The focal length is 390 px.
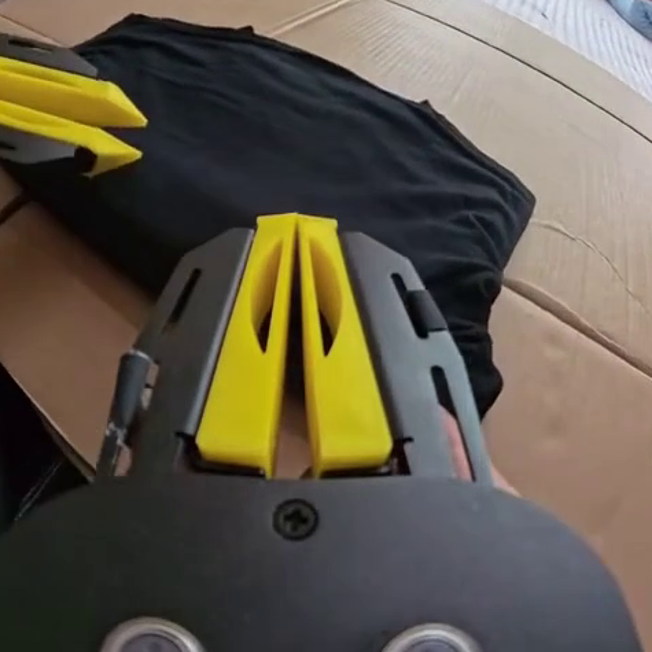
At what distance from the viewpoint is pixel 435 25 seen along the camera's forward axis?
2.304 ft

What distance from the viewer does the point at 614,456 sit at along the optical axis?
349mm

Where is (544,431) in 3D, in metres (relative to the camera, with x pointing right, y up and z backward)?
(0.210, -0.112, -0.348)

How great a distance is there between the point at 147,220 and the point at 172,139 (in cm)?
13.3

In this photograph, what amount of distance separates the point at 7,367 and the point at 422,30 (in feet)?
3.094

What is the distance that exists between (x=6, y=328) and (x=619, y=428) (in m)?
0.633

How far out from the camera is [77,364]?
29.5cm

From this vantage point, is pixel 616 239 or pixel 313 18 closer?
pixel 616 239

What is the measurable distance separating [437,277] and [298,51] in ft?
1.439

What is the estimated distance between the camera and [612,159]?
591 millimetres

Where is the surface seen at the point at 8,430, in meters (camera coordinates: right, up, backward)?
(-0.310, -0.126, -0.310)

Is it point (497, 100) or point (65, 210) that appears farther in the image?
point (497, 100)

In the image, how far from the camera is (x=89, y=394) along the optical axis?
11.38 inches

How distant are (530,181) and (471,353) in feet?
1.116

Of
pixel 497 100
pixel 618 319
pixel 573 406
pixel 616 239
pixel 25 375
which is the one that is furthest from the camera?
pixel 497 100

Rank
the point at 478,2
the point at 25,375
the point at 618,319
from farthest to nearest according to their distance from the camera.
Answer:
the point at 478,2 → the point at 618,319 → the point at 25,375

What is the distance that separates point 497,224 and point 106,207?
1.333ft

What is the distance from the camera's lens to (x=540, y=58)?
748 millimetres

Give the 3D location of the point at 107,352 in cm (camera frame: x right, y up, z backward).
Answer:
(-18.6, -3.0, -30.5)

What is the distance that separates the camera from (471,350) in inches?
12.57

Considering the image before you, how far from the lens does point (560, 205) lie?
489 mm

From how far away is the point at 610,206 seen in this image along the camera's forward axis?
51.7 cm

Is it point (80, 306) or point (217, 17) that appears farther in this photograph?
point (217, 17)
